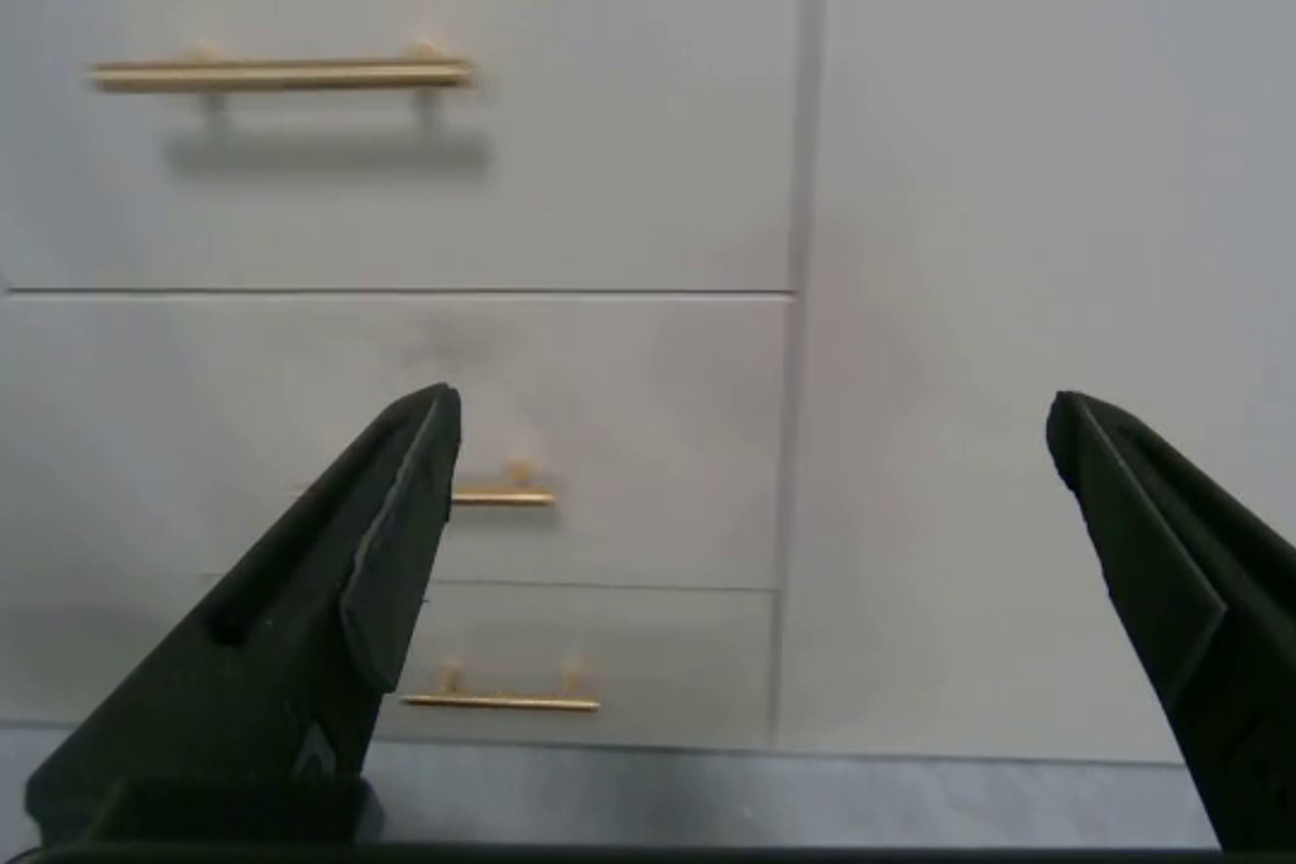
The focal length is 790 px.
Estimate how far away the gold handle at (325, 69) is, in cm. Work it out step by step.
Physical span ~ 14.9 cm
Edges: (92, 74), (471, 66)
Span in pixels = sqrt((471 - 92)**2 + (74 - 66)**2) = 379 px
Depth = focal length * physical span / span in pixels = 790 * 14.9 / 379 = 31.1 cm
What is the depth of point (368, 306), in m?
0.39
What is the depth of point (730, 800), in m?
0.68
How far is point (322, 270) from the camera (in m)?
0.38
